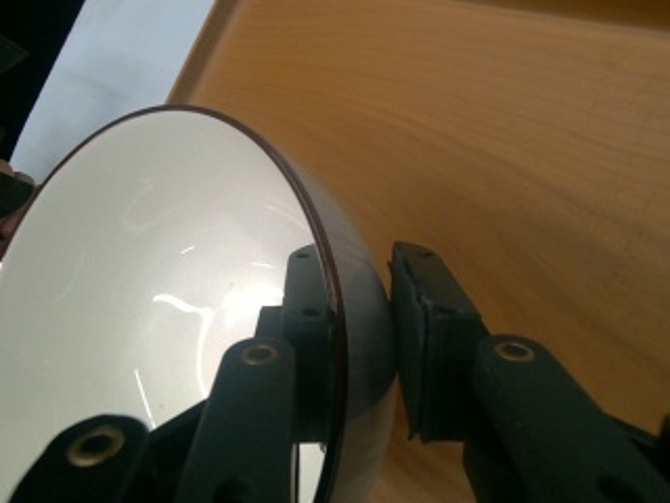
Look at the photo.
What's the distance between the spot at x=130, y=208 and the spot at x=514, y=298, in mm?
139 mm
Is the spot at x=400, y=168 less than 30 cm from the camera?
yes
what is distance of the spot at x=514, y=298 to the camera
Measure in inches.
6.5 in
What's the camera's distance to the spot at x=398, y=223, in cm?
19.3 cm
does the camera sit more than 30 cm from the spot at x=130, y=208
no
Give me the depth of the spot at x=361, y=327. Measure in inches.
3.2 in
